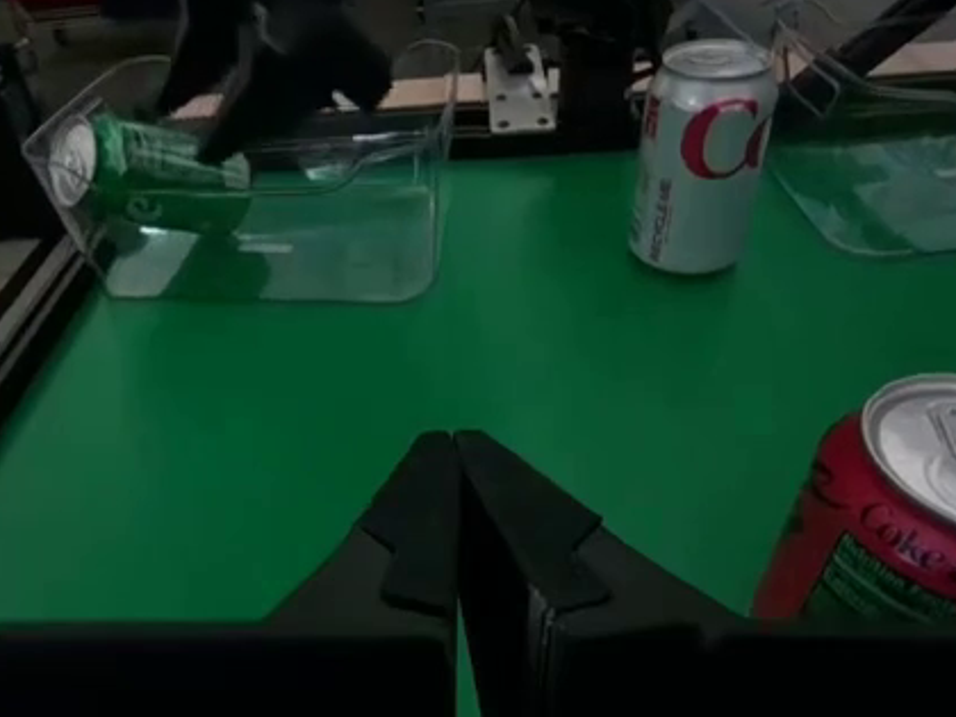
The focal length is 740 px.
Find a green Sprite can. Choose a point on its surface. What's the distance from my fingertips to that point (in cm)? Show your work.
Where the fingertips would meet: pixel (444, 470), depth ≈ 11.0 cm
Green Sprite can: pixel (126, 171), depth ≈ 45.3 cm
Forward = object depth - fingertip depth = 45.3 - 11.0 = 34.3 cm
Right of the fingertips ≈ -16.4 cm
Down from the fingertips ≈ -12.3 cm
Straight-line distance = √(forward² + right² + down²) = √(34.3² + (-16.4)² + (-12.3)²) = 40.0 cm
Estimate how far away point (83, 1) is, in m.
3.275
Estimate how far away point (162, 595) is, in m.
0.321
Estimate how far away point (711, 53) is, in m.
0.393
